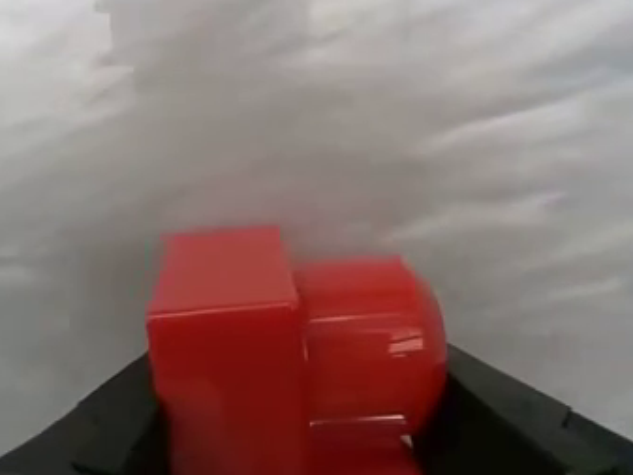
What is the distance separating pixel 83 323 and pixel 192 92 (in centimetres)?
4.6

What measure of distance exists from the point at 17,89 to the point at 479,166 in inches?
3.06

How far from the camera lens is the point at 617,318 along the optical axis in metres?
0.121

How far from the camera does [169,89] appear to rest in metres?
0.097

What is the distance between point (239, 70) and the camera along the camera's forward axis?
9.8 cm

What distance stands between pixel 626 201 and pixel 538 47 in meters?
0.032

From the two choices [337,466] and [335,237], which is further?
[335,237]

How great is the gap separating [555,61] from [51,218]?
0.087m

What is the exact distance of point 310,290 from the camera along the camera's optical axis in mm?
87

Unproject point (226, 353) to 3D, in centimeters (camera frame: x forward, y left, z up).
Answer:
(7.6, 1.2, -1.5)

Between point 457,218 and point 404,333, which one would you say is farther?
point 457,218

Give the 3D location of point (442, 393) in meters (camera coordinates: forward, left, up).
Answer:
(0.085, -0.017, -0.021)

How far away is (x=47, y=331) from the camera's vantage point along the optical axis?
0.106m

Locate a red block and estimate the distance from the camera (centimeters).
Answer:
(288, 408), 7.9 centimeters

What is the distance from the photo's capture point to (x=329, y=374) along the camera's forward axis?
83mm

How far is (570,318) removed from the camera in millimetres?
119

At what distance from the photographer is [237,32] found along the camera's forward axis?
3.79 inches
